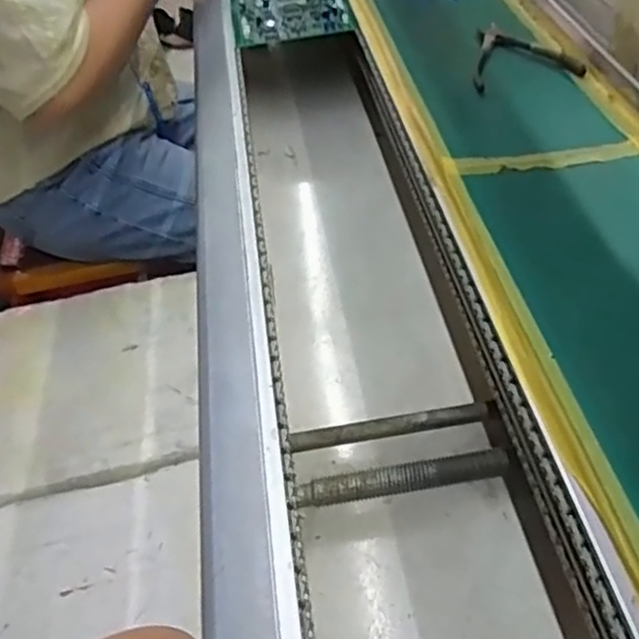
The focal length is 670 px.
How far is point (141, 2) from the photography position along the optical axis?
2.663 feet

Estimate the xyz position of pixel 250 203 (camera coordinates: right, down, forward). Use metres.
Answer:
(-0.060, -0.100, 0.584)

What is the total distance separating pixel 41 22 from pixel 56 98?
0.079m

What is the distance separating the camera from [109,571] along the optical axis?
60.4 cm

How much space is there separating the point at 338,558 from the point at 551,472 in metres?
0.164

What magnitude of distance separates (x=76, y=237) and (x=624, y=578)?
837 millimetres

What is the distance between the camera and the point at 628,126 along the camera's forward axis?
61.0 cm

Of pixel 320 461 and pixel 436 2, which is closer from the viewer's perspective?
pixel 320 461

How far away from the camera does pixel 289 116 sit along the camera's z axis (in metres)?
0.909

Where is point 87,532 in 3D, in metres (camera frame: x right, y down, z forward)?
(-0.221, 0.203, 0.631)

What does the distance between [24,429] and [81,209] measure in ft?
1.098

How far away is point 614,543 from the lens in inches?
12.86

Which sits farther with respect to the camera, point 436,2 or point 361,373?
point 436,2

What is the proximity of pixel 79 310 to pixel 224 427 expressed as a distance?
1.686ft

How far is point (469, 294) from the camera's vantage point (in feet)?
1.587

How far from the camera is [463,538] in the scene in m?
0.458

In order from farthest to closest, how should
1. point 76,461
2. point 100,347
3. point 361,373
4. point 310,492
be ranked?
1. point 100,347
2. point 76,461
3. point 361,373
4. point 310,492

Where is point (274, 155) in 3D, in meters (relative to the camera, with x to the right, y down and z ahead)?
(-0.056, -0.204, 0.845)

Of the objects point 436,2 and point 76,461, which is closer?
point 76,461

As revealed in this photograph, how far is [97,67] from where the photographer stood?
76.6cm

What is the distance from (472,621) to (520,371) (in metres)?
0.161

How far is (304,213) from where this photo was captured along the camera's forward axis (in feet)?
2.465

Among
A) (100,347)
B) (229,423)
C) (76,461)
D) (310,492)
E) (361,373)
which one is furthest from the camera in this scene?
(100,347)
